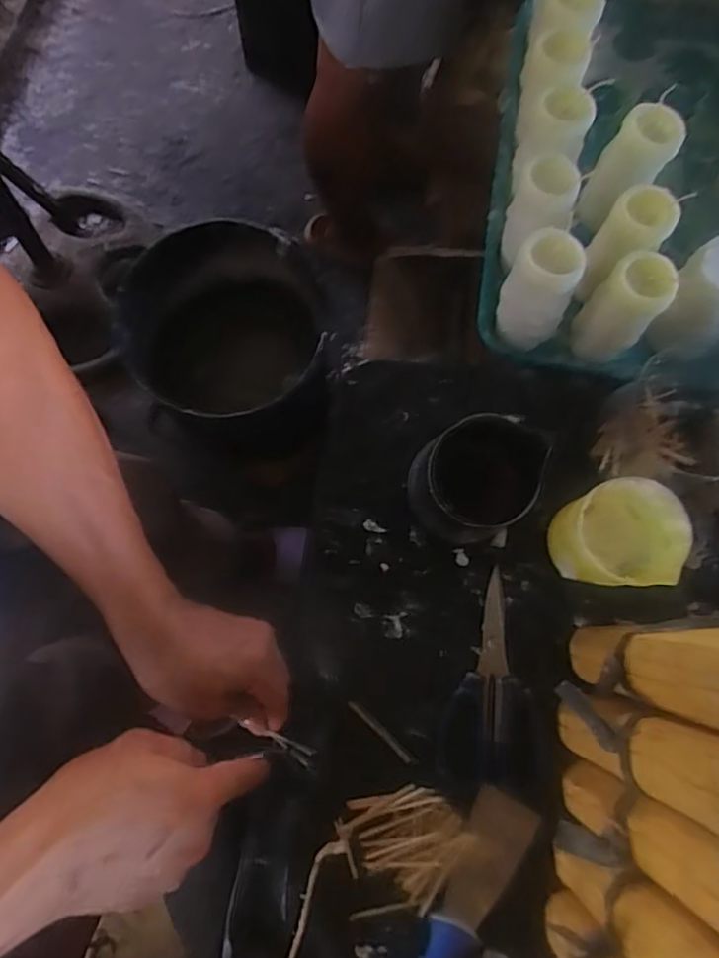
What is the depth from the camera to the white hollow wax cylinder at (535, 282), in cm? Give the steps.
Opposite edges: (564, 231), (512, 347)
True span parallel to the image plane ≈ 11.1 cm
Apparent span = √((564 - 512)² + (347 - 231)²) = 127 px
Focal length ≈ 630 px
Depth = focal length × true span / apparent span = 630 × 11.1 / 127 = 55.1 cm
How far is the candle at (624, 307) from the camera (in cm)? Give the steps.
Opposite edges: (666, 257), (581, 360)
True span parallel to the image plane ≈ 11.5 cm
Apparent span = √((666 - 581)² + (360 - 257)²) = 134 px
Depth = focal length × true span / apparent span = 630 × 11.5 / 134 = 54.1 cm
